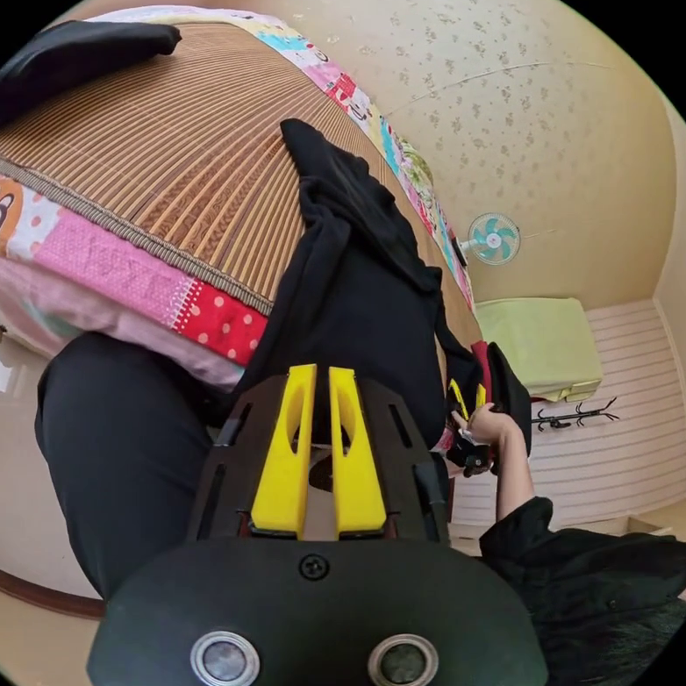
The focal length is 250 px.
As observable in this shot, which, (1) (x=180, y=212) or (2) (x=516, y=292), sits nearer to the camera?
(1) (x=180, y=212)

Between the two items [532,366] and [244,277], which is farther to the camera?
[532,366]

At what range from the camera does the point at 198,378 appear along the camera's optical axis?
0.772 feet

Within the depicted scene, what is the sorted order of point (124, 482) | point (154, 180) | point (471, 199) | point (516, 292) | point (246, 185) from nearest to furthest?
point (124, 482)
point (154, 180)
point (246, 185)
point (471, 199)
point (516, 292)

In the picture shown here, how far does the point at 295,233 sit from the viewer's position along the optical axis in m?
0.309

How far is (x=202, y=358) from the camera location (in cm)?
21.0

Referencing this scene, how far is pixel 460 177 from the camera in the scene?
1.471 m

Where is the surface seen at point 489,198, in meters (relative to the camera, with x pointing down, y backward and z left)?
(-1.123, -1.536, -1.120)

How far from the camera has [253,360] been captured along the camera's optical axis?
0.725 ft

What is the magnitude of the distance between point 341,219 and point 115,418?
0.360m

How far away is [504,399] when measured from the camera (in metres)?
0.682

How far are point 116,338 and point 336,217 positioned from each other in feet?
1.119

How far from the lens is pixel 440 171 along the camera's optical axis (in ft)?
4.816

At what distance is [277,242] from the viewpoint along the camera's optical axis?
0.280 meters

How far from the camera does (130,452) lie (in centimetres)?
12.1

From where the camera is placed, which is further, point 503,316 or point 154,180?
point 503,316

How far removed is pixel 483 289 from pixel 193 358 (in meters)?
2.660

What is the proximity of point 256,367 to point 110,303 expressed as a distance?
0.142 metres

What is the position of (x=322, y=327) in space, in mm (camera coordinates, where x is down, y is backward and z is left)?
(-19, -297, 25)

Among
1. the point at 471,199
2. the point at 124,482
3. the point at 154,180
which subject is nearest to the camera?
the point at 124,482

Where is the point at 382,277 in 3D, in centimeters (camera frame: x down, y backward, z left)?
(-12.7, -47.1, -7.6)

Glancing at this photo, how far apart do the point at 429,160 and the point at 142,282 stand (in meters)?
1.923

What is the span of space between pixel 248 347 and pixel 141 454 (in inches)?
5.36
